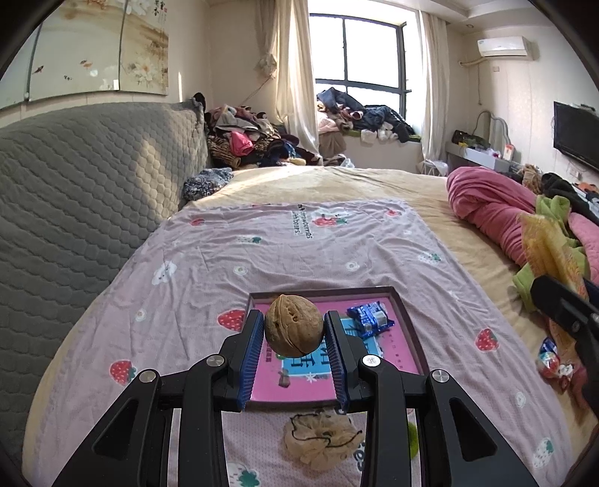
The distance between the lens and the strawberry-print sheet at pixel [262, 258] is five hundred ninety-six millimetres.
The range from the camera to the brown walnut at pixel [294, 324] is one hundred ten millimetres.
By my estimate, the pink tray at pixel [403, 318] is four hundred nine millimetres from the camera.
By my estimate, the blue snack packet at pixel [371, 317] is four hundred six millimetres from the camera.
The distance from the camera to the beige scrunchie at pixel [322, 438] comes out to two hundred eleven millimetres.
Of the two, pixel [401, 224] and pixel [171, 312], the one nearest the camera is pixel [171, 312].
